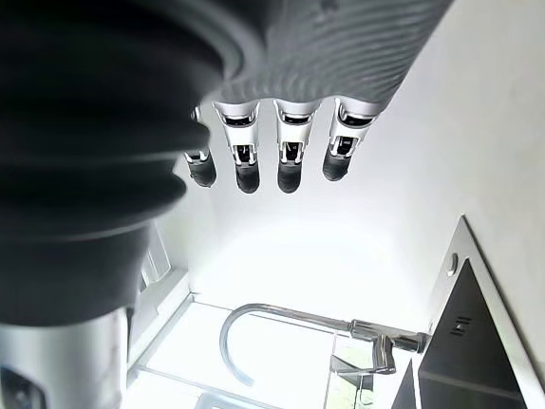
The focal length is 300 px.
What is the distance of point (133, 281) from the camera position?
7.5cm

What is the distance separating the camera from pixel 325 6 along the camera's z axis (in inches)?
2.90

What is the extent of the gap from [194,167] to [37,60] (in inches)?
5.17

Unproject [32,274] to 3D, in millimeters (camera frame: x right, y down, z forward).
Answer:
(-48, 14, 58)

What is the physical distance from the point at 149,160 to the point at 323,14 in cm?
5.4

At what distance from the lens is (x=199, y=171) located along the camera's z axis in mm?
183

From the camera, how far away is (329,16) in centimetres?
7.6

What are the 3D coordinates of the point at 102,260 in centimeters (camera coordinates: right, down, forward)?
(-3.8, 1.3, 6.6)

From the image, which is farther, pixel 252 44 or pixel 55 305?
pixel 252 44

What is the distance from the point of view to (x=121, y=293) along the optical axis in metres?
0.07

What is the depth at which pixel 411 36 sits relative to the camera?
0.08 m

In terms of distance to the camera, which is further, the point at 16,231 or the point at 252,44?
the point at 252,44

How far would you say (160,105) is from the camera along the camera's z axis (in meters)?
0.06

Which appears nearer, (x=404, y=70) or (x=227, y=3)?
(x=227, y=3)

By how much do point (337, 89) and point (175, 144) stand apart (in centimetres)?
6.0

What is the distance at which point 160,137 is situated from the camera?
0.06 meters

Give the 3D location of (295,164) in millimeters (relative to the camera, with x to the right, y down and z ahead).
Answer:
(14, -24, 184)

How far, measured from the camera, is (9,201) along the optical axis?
2.08 inches

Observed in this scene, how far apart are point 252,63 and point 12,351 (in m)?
0.09

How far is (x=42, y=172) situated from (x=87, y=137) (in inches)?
0.41
